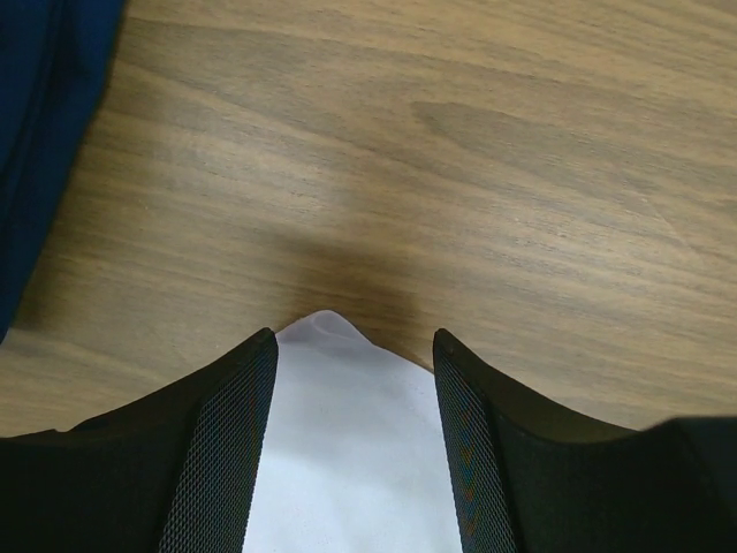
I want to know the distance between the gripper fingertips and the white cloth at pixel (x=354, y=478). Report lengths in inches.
Roughly 2.7 inches
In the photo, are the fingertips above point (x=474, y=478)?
Yes
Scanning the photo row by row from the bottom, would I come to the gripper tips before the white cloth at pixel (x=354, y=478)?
No
